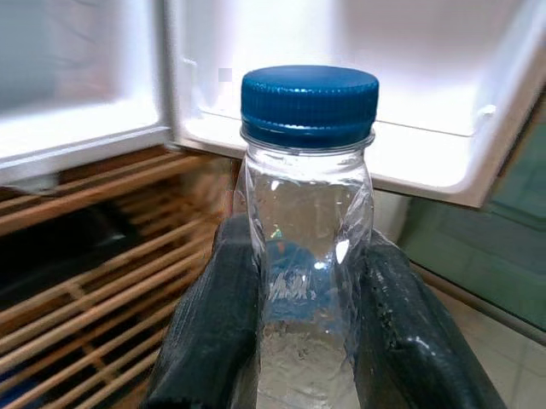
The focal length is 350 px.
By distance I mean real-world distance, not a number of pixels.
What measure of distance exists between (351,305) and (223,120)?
0.36 metres

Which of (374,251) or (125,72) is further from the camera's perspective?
(125,72)

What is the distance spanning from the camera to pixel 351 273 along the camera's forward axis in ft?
0.25

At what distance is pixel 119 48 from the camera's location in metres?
0.47

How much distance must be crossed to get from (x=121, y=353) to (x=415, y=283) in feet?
2.06

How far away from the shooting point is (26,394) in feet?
1.55

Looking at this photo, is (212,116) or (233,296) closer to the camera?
(233,296)

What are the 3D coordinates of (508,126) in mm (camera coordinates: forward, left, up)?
(288, -197, 62)

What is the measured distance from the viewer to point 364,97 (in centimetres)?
6.5

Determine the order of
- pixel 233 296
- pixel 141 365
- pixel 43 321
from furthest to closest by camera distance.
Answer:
pixel 141 365
pixel 43 321
pixel 233 296

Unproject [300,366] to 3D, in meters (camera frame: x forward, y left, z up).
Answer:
(0.091, -0.007, -0.044)

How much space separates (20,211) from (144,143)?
16.8 cm

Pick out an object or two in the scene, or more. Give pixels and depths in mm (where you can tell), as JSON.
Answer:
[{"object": "clear water bottle", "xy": [307, 256]}, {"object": "blue cap", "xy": [309, 102], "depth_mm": 63}]

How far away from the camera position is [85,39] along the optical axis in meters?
0.51

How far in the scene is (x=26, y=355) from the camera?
434mm

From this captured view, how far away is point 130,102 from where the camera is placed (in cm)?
48.4

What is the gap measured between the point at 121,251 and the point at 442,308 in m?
0.53

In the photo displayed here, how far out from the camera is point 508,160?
0.30 metres
